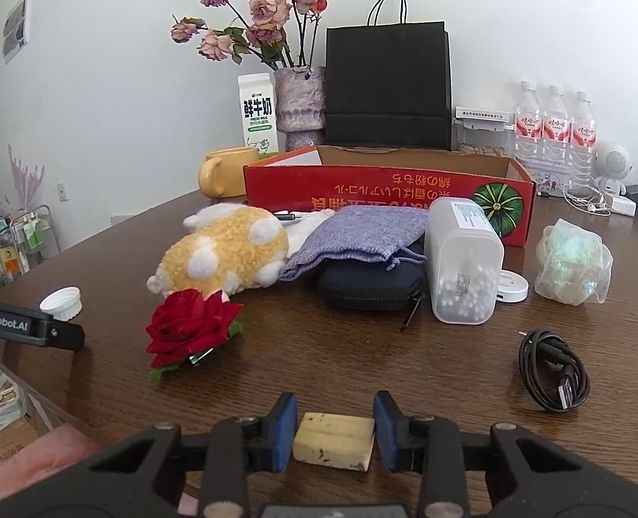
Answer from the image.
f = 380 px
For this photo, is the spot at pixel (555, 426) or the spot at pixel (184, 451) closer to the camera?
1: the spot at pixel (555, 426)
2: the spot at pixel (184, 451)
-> 2
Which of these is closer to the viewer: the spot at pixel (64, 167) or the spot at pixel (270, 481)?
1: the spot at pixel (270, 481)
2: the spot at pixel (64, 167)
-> 1
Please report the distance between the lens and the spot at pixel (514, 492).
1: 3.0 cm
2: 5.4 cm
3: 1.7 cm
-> 2
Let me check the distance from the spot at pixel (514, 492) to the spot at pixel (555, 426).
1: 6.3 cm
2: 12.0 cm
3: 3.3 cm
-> 2
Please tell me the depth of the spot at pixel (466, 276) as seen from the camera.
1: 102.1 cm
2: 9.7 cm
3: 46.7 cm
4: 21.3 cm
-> 4
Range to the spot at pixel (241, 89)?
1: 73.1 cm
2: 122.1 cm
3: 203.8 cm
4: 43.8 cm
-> 1
